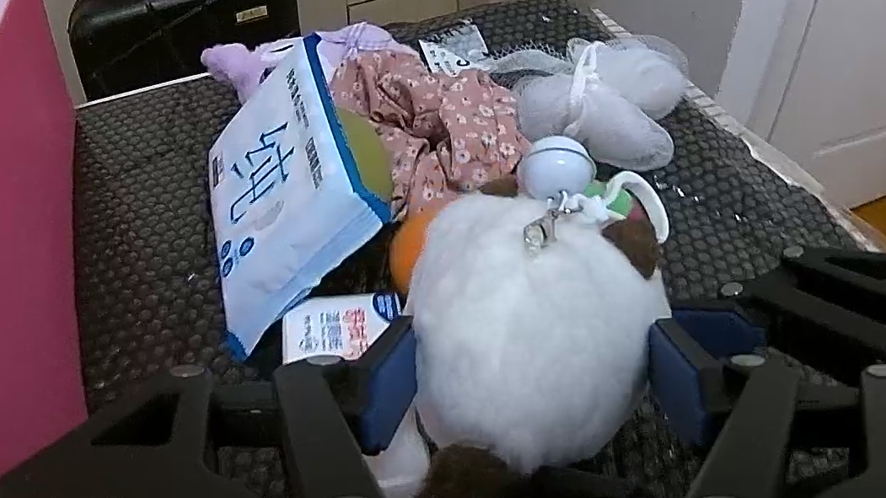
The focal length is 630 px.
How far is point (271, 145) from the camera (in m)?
0.244
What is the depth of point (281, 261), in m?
0.207
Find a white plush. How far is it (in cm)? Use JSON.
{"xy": [530, 347], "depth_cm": 13.9}
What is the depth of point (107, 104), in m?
0.321
